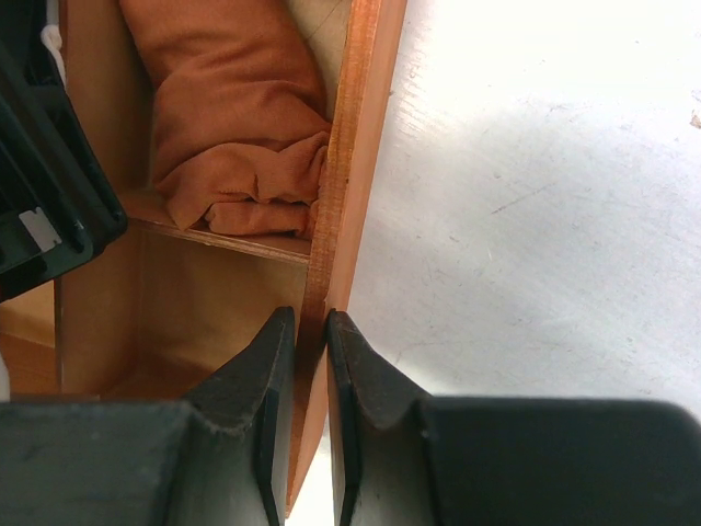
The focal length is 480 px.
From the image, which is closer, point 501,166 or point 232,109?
point 232,109

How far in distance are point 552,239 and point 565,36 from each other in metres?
0.063

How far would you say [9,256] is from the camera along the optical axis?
99mm

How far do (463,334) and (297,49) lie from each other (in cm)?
11.2

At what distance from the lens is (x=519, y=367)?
175mm

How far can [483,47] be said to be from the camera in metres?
0.152

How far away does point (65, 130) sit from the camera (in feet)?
0.379

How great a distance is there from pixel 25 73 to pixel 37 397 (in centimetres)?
12.2

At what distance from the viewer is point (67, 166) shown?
10.4 centimetres

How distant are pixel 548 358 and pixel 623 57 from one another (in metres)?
0.100

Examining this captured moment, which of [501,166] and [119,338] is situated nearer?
[501,166]

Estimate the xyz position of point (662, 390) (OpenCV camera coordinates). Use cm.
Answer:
(10.6, 4.4, 16.8)

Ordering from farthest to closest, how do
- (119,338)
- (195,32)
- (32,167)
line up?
(119,338), (195,32), (32,167)

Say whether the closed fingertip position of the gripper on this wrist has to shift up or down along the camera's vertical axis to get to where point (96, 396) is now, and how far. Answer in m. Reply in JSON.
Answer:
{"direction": "down", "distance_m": 0.035}

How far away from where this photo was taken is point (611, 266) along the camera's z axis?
0.162 metres

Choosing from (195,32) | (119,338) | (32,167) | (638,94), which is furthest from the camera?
(119,338)

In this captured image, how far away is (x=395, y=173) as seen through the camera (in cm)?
16.6

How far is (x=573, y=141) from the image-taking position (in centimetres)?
15.5

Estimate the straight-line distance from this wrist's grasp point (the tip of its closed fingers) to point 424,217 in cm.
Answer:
5.5

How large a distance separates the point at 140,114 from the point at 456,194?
4.51 inches

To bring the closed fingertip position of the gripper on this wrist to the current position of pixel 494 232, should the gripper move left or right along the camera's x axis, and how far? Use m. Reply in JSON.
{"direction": "right", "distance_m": 0.062}

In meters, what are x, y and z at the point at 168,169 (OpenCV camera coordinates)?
(-0.055, -0.028, 0.140)

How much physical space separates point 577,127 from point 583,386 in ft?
0.292

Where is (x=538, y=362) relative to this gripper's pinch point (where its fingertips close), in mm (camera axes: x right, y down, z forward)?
(80, 17, 25)

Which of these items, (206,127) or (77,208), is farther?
(206,127)

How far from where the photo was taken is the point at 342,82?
11.5 cm

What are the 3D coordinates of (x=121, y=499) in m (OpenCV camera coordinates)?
(-0.014, 0.015, 0.029)
